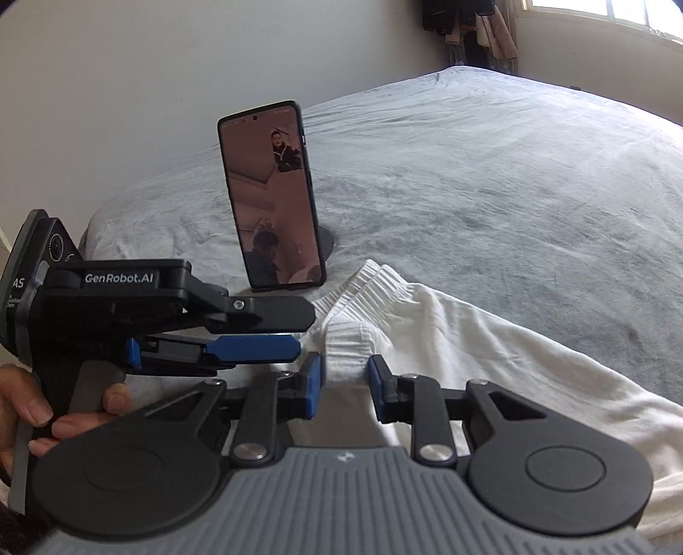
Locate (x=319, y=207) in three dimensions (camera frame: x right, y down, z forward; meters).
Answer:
(-0.028, -0.096, 0.396)

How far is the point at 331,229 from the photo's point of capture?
13.82 inches

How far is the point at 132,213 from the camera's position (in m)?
0.569

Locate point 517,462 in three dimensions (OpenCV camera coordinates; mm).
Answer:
(34, 35, 47)

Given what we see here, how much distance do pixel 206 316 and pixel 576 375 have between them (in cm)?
21.9

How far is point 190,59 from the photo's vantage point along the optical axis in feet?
3.504

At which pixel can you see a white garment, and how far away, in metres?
(461,342), 0.200 metres

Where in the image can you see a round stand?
[326, 243]

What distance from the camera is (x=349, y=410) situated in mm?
159

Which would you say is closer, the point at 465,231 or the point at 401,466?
the point at 401,466

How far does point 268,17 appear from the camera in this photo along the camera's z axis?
3.815ft

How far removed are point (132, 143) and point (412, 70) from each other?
1.856 m

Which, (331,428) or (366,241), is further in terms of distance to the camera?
(366,241)

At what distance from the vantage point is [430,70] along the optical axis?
1946 millimetres

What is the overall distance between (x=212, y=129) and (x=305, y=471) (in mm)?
1598

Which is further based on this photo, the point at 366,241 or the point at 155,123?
the point at 155,123

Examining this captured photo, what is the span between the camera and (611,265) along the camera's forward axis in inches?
8.66

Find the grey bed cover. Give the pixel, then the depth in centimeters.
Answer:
(470, 179), 37.8 centimeters

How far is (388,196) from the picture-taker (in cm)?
38.0

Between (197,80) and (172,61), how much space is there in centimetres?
16.4
